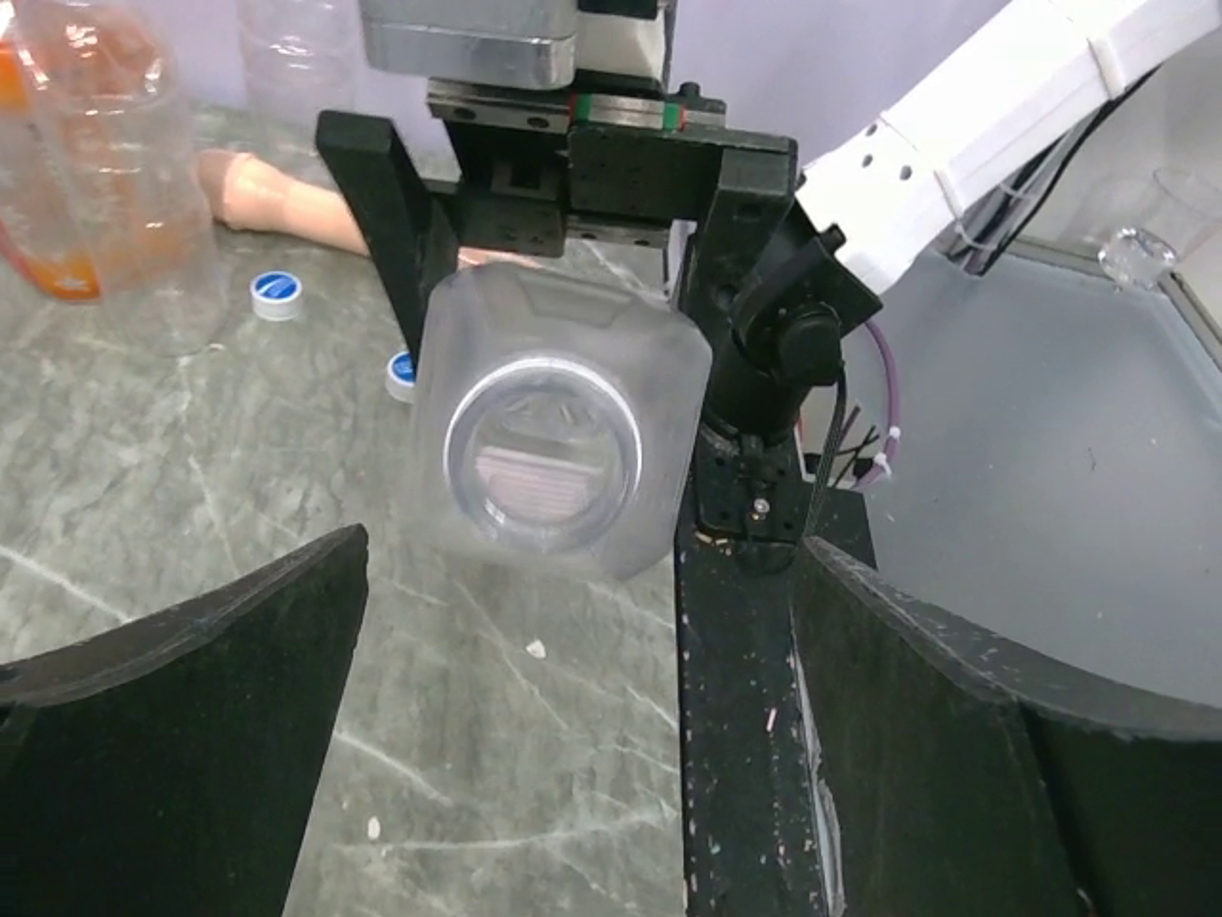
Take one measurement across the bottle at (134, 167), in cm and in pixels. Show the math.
Physical span ≈ 6.0 cm
Endpoints: (67, 190), (192, 148)
Span in pixels = sqrt((192 - 67)^2 + (190 - 148)^2) = 132 px
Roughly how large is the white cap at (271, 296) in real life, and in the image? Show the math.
Physical span ≈ 2.9 cm
Endpoints: (251, 296), (300, 296)
Span in pixels = 300 - 251 = 49 px
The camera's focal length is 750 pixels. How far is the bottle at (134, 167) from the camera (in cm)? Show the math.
Distance = focal length * physical span / span in pixels = 750 * 6.0 / 132 = 34.1 cm
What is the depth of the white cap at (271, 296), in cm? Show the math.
Distance = focal length * physical span / span in pixels = 750 * 2.9 / 49 = 44.4 cm
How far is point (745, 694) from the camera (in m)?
0.379
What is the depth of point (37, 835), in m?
0.064
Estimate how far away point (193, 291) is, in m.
0.405
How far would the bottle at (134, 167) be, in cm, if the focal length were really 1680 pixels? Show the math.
Distance = focal length * physical span / span in pixels = 1680 * 6.0 / 132 = 76.4 cm
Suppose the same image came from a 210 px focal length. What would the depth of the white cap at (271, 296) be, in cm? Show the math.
Distance = focal length * physical span / span in pixels = 210 * 2.9 / 49 = 12.4 cm
